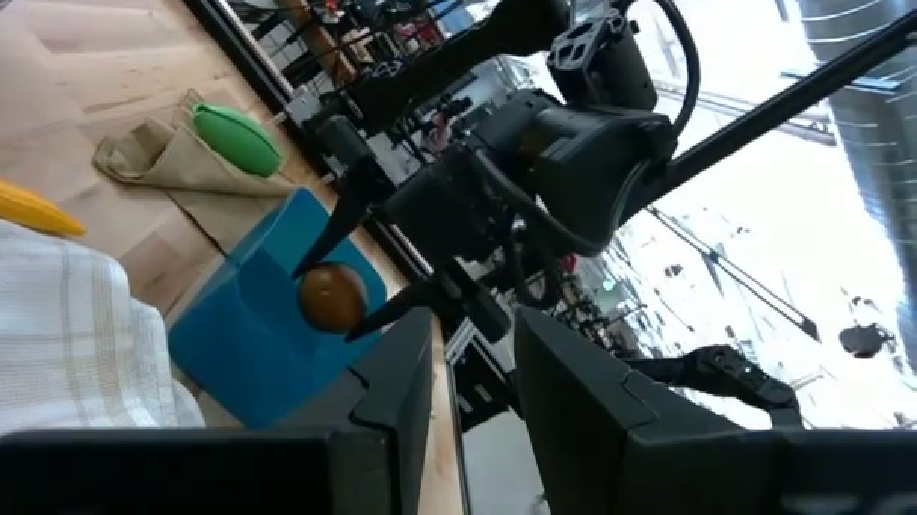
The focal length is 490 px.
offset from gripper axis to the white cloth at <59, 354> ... Left by 16.8 cm / down by 5.6 cm.
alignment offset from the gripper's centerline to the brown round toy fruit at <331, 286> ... Left by 7.3 cm / down by 6.5 cm.
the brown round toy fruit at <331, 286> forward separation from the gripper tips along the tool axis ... 16.9 cm.
